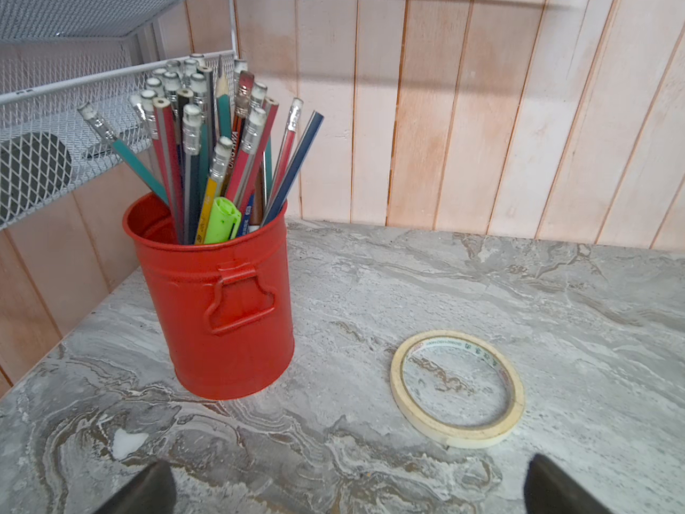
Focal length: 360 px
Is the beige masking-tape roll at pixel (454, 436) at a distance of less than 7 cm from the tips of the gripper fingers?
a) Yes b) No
b)
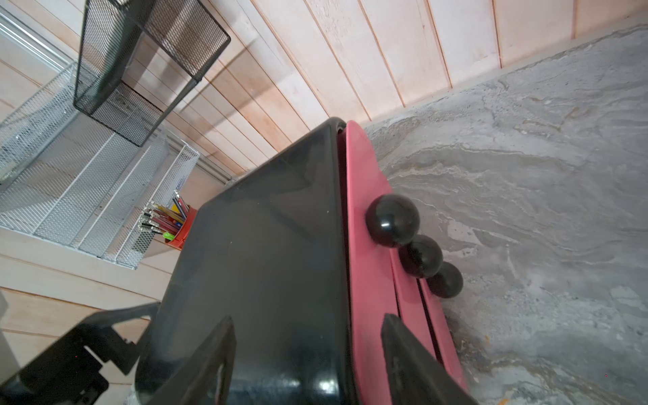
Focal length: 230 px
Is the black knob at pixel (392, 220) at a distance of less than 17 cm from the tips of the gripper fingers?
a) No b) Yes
b)
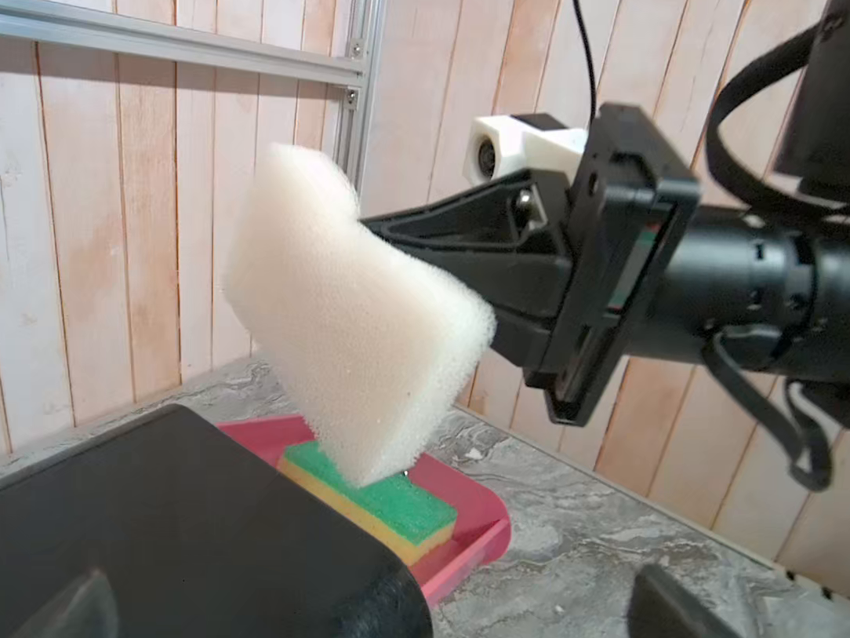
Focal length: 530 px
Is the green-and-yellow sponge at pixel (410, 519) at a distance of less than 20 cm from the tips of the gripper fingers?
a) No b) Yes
a)
